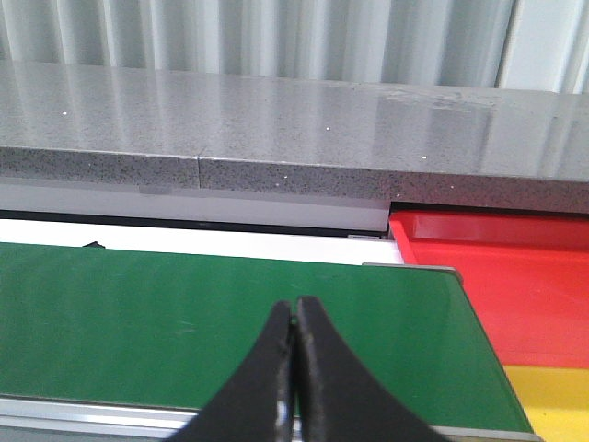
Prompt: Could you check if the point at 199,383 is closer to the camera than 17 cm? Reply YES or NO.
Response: NO.

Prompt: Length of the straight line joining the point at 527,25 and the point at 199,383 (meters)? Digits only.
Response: 1.024

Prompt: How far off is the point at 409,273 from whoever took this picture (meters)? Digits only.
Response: 0.354

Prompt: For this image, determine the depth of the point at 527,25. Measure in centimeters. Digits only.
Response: 96.5

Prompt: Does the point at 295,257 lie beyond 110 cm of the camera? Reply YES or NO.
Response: NO.

